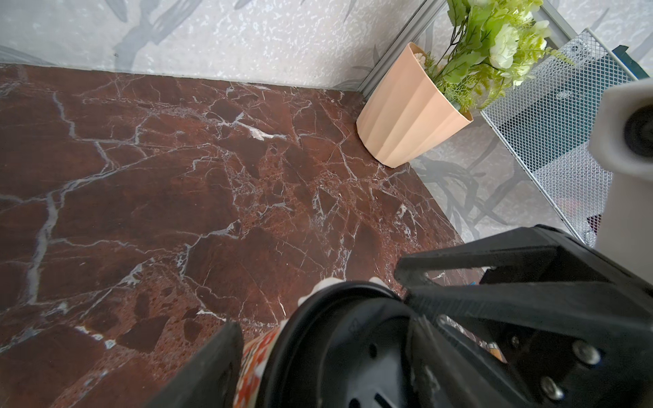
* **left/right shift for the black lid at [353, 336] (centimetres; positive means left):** -1.0
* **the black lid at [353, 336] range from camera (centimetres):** 8.0
